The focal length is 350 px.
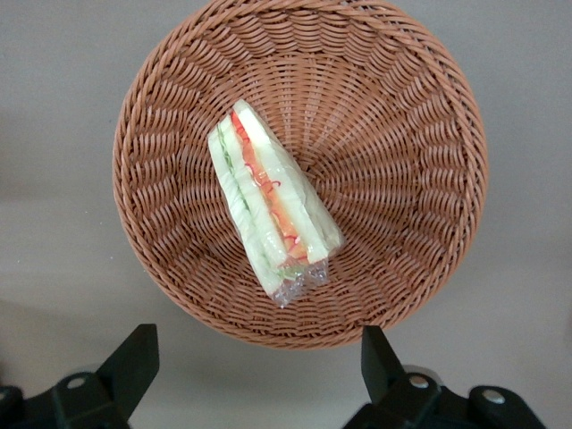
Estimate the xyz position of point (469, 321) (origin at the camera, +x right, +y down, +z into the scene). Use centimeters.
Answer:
(19.1, 10.8, 36.4)

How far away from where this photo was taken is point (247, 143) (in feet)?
0.845

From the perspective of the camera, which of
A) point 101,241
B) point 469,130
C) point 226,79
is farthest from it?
point 101,241

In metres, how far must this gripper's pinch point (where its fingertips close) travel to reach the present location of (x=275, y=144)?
0.139

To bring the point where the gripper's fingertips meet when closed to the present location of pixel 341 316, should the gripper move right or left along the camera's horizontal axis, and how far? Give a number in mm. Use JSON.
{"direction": "right", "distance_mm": 62}

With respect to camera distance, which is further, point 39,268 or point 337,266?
point 39,268

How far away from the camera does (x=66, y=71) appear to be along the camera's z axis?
305mm

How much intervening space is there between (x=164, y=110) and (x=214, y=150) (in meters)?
0.052

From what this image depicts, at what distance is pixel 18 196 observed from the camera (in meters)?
0.346

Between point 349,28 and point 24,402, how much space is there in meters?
0.267

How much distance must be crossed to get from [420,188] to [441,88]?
0.298ft

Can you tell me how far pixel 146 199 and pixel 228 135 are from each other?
0.303 feet

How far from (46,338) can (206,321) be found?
22.6cm

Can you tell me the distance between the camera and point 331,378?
15.69 inches

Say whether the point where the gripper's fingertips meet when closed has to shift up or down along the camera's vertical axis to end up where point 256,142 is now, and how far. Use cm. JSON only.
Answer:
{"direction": "up", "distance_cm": 10.8}

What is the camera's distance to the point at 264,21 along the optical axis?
246 millimetres

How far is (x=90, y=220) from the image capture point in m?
0.351

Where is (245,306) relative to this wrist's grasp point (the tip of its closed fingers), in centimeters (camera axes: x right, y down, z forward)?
(-2.9, 3.1, 17.0)

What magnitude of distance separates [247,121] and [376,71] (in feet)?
0.368

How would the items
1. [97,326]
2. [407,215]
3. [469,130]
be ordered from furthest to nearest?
[97,326] > [407,215] > [469,130]

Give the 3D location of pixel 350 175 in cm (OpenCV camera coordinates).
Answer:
(5.5, -3.9, 30.8)

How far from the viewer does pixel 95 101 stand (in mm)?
312

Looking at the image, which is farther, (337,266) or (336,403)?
(336,403)

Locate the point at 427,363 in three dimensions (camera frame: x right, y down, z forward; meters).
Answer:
(0.155, 0.161, 0.384)

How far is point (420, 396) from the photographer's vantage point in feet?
0.319

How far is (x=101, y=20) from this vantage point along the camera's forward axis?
29.1 cm

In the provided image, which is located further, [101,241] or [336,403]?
[336,403]
